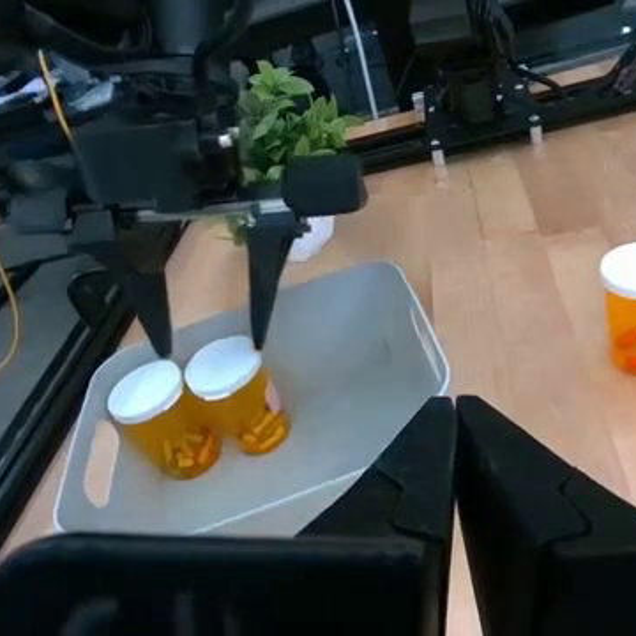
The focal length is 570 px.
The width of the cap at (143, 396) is 0.046 metres.
